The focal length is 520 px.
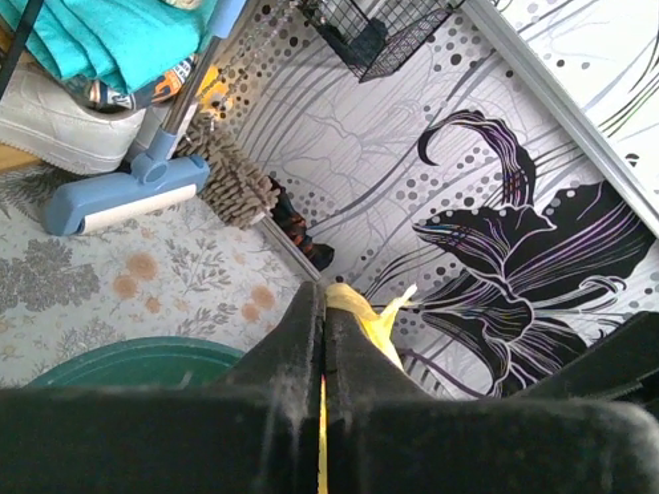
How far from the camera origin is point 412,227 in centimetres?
86.2

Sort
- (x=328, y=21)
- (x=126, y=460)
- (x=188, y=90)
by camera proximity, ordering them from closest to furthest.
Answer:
(x=126, y=460) < (x=188, y=90) < (x=328, y=21)

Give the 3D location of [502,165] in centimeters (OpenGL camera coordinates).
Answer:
(25.6, 12.1, -76.0)

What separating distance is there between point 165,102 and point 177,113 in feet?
0.073

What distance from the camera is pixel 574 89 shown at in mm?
683

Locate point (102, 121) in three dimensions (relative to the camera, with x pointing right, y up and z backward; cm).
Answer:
(-25.3, 14.0, -57.4)

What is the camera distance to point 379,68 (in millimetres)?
718

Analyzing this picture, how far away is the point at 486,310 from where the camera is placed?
85.5cm

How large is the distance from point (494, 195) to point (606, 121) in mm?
179

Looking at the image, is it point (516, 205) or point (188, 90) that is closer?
point (188, 90)

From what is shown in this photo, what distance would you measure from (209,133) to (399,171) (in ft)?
1.007

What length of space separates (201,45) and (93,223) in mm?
245

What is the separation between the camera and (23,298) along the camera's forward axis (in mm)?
532

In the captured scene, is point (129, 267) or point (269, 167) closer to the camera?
point (129, 267)

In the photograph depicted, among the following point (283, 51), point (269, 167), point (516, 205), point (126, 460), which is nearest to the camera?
point (126, 460)

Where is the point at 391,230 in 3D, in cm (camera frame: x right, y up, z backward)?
(10.5, 2.8, -88.2)

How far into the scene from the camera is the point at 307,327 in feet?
0.362

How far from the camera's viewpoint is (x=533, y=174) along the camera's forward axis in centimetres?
74.5

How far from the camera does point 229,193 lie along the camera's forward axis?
791 millimetres

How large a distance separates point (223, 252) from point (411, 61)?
1.308ft

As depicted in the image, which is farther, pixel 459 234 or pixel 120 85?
pixel 459 234

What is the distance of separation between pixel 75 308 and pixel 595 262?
2.277 feet

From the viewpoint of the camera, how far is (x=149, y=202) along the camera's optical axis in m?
0.682
